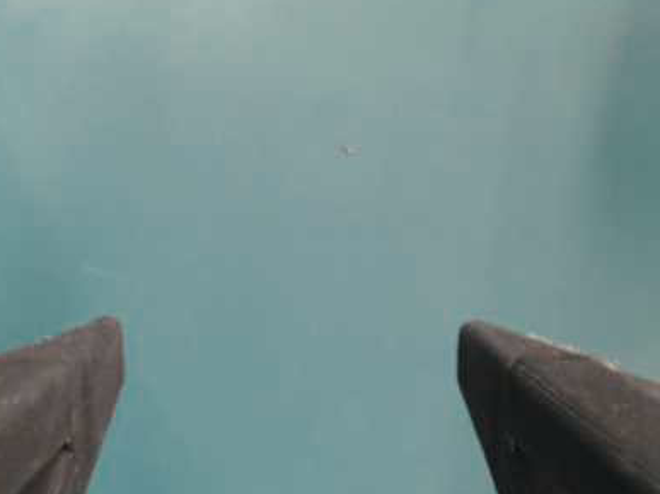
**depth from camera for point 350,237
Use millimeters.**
295 mm

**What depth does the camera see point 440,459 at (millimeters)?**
275 mm

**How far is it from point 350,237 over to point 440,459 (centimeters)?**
6.4 cm

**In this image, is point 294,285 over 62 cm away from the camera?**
no

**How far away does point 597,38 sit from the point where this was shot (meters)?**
0.328 m

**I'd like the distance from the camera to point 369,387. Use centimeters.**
28.0 cm

